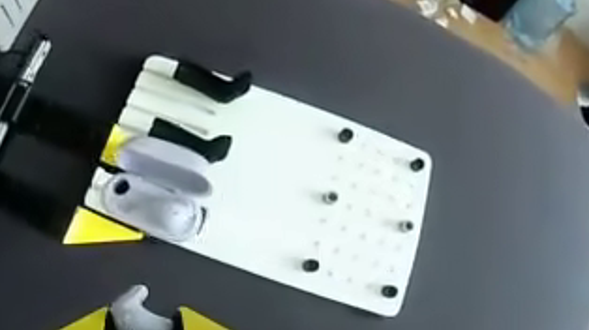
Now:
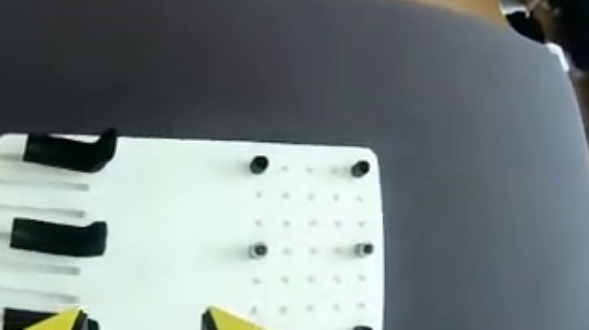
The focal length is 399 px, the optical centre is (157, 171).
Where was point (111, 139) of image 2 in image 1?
[246, 81]
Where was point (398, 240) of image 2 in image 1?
[433, 232]
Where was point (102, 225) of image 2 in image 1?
[227, 139]
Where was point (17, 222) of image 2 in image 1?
[158, 121]
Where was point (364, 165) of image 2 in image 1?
[420, 163]
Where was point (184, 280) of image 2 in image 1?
[274, 200]
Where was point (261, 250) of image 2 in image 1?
[332, 199]
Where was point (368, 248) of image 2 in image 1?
[409, 226]
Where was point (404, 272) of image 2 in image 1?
[432, 258]
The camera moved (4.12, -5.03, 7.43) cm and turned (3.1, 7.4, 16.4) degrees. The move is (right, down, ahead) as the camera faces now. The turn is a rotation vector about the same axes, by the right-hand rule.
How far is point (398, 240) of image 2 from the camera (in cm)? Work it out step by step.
Same point in image 1: (433, 232)
Lens distortion: too large to triangulate
Estimated depth ≈ 26.1 cm
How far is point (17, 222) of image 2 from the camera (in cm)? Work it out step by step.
Same point in image 1: (158, 121)
Lens distortion: too large to triangulate
Estimated depth ≈ 24.9 cm
